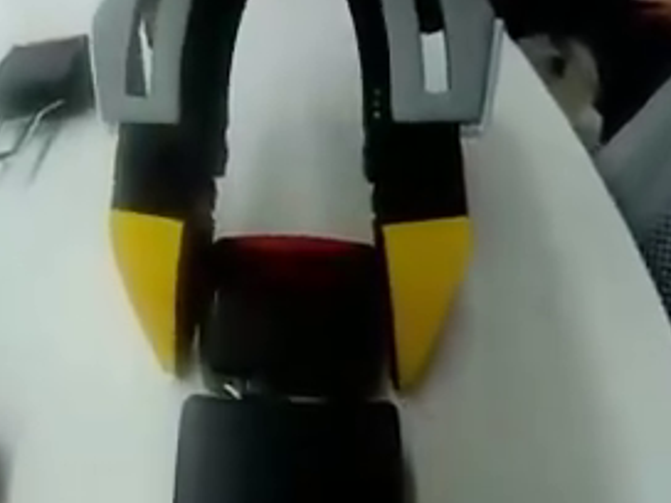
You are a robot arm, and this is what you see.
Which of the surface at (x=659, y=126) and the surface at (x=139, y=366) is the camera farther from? the surface at (x=659, y=126)
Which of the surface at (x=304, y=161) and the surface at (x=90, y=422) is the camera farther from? the surface at (x=304, y=161)
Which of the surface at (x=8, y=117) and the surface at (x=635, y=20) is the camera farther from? the surface at (x=635, y=20)
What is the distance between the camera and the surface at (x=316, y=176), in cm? 20.5 centimetres
